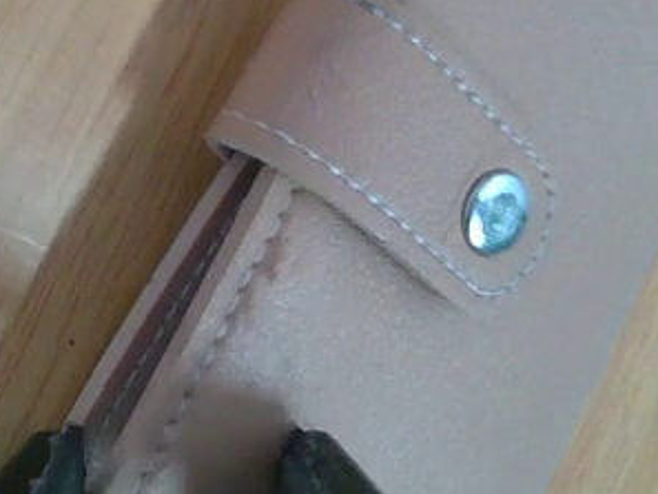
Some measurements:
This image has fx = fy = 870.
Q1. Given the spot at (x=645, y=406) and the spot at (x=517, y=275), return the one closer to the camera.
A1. the spot at (x=517, y=275)

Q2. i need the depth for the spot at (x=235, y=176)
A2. about 0.098 m

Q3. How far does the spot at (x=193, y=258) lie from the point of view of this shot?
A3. about 0.098 m

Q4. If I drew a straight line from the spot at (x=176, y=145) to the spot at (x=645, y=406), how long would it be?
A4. about 0.144 m

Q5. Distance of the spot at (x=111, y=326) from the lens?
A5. about 0.101 m

